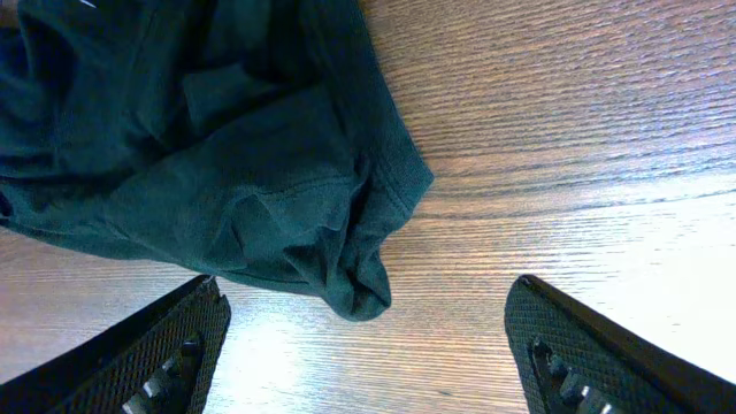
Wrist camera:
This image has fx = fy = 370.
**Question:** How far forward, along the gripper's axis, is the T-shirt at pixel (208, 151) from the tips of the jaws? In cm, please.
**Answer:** 10.7 centimeters

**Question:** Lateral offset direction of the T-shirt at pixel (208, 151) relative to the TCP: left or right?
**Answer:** Left

